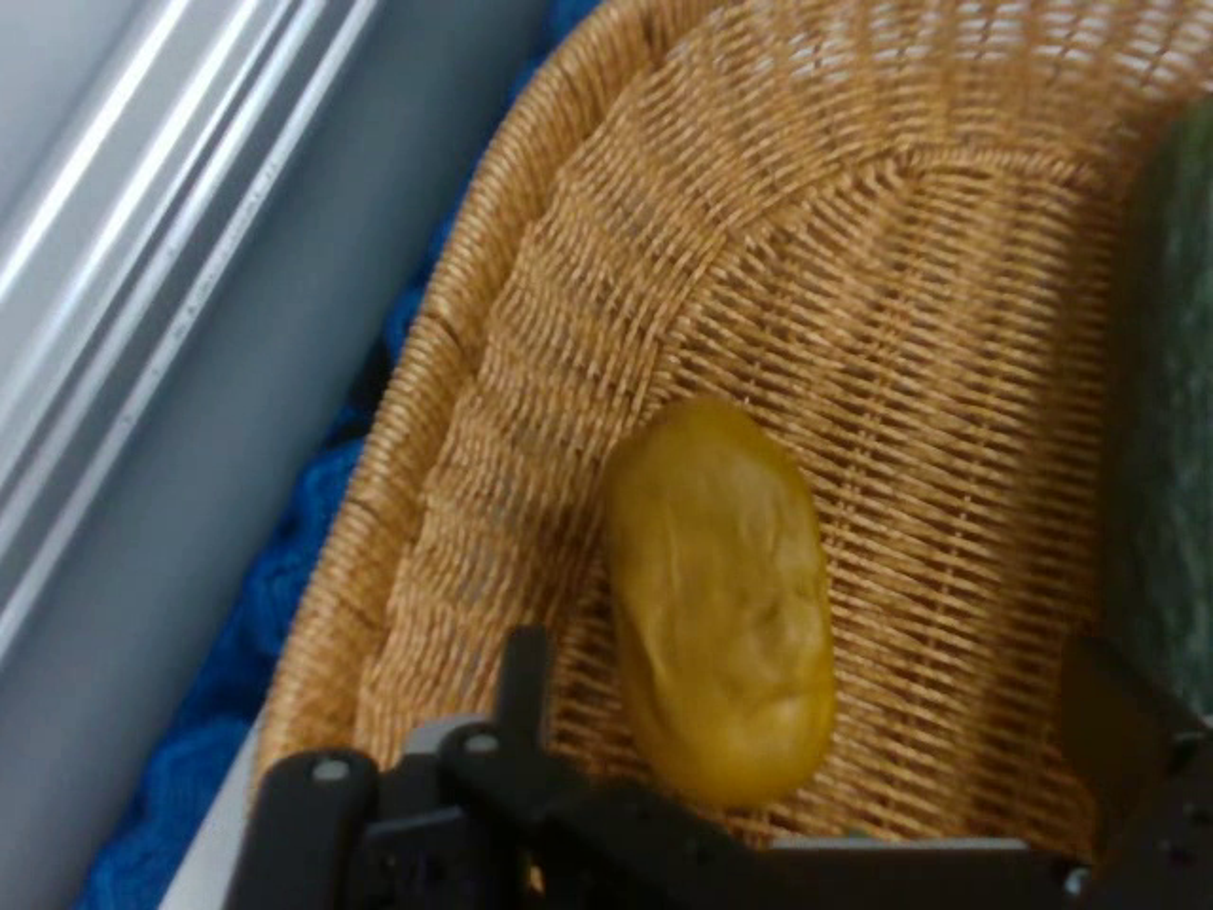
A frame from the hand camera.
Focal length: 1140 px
**If a push sent the cucumber sliding toward the potato, which direction would it head from the camera's viewpoint, left or right?**
left

**Would pushing the potato away from the cucumber send it rightward in this image?**
no

